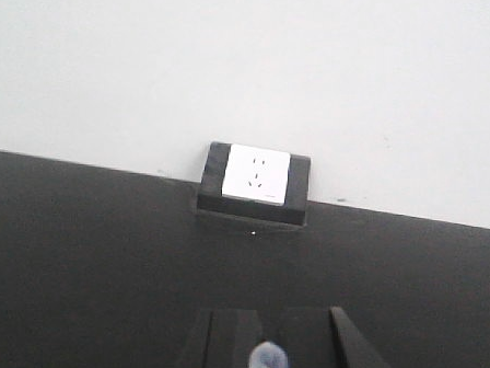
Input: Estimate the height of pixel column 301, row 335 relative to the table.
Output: Roughly 10.4in.
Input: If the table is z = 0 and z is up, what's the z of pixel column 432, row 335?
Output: Roughly 0.0in.
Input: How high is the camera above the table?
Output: Roughly 13.0in.
